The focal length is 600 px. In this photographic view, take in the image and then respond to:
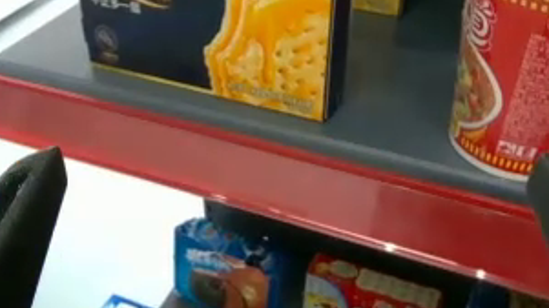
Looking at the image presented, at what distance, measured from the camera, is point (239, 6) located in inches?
12.67

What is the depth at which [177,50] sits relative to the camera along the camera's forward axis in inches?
14.01

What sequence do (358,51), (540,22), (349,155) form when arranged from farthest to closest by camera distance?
(358,51)
(349,155)
(540,22)

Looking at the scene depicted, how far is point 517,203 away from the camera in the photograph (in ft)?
0.973

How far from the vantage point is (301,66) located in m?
0.326

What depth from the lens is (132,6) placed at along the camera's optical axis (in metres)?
0.353

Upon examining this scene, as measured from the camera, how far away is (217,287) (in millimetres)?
695

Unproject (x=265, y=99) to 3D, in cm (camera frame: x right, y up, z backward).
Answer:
(-0.5, 3.1, -34.7)

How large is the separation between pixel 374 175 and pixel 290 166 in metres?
0.045

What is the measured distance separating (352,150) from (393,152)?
0.068 feet

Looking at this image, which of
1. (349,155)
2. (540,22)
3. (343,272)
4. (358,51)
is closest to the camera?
(540,22)

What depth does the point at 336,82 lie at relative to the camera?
33.6 cm

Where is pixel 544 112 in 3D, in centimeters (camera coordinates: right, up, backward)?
(12.1, 1.8, -27.5)

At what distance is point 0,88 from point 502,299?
0.467 meters

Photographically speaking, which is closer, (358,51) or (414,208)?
(414,208)

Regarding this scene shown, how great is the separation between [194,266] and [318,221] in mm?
398

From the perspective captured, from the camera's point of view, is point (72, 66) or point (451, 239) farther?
point (72, 66)

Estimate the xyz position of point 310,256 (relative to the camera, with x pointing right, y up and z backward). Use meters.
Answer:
(0.045, -0.125, -0.724)

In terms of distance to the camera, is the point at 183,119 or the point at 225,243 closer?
the point at 183,119

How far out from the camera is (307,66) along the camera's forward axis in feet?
1.064

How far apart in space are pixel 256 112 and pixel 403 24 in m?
0.154

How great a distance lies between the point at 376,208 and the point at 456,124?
60 millimetres

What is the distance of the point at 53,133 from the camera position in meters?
0.381
